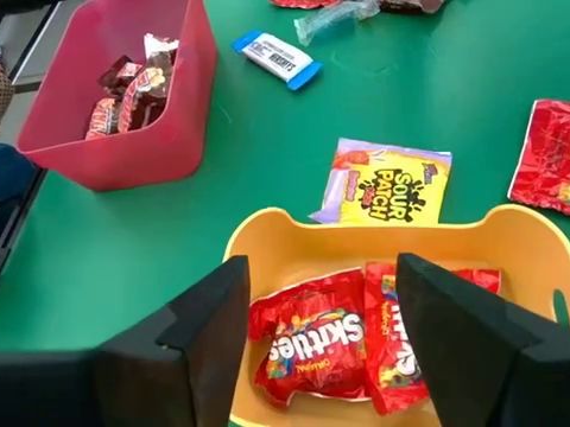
The camera sees point (354, 280) at a depth of 21.1cm.
The camera sees point (76, 306) at a depth of 27.7cm.
The camera sees the yellow Sour Patch packet near (387, 183) at a depth of 25.1cm.
The camera sees point (556, 170) at a depth of 22.8cm.
The camera sees point (328, 121) at a depth of 30.0cm.
The camera sees point (210, 132) at a depth of 32.8cm.
The depth of point (202, 301) is 7.6cm.
